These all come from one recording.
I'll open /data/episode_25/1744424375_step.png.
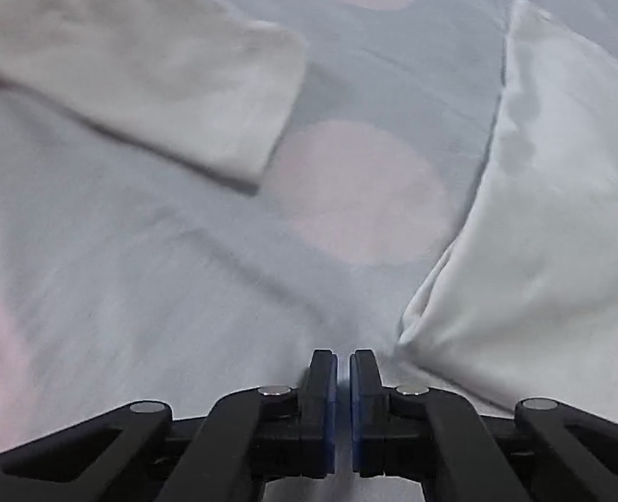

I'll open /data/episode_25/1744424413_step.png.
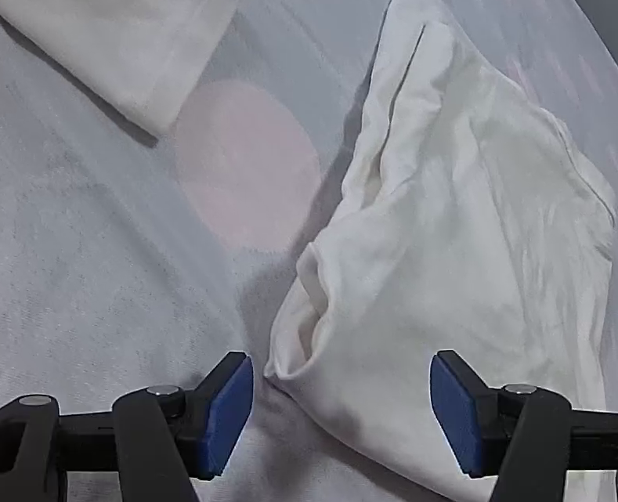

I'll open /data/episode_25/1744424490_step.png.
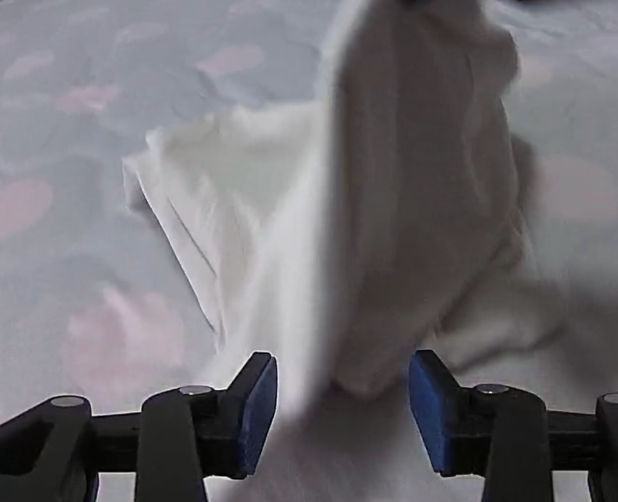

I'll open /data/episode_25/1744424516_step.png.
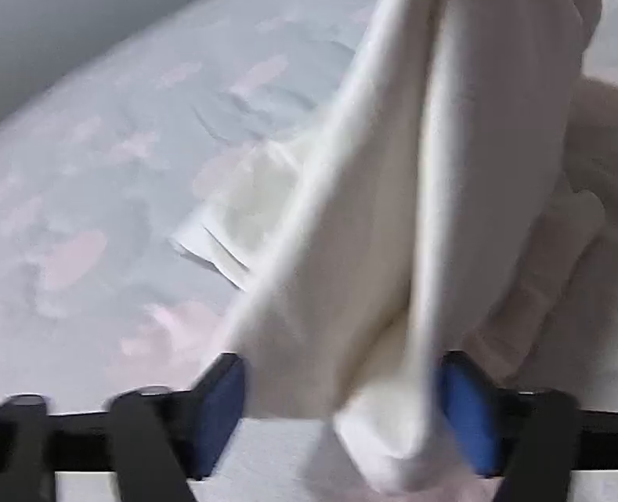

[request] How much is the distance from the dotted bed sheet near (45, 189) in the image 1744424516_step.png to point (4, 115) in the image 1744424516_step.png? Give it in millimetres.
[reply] About 1458 mm.
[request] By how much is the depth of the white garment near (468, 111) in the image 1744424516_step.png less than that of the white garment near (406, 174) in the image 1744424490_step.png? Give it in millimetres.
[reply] 84 mm.
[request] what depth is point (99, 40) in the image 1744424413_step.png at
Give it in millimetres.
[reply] About 183 mm.
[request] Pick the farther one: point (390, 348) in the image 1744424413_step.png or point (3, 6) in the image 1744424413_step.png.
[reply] Point (390, 348) in the image 1744424413_step.png.
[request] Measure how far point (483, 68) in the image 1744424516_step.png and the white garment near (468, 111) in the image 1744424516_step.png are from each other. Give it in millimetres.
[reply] About 15 mm.
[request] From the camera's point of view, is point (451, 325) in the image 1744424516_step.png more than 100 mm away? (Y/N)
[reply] Y.
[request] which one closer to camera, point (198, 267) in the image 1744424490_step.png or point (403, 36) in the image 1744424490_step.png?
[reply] Point (403, 36) in the image 1744424490_step.png.
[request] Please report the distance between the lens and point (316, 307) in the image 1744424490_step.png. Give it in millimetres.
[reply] About 209 mm.
